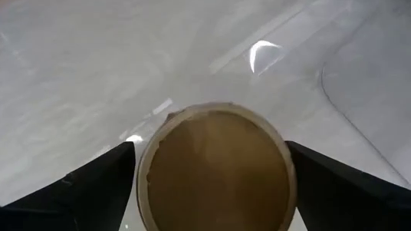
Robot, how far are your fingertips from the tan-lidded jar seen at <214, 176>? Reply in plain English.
The separation between the fingertips and the tan-lidded jar seen at <214, 176> measures 24 mm.

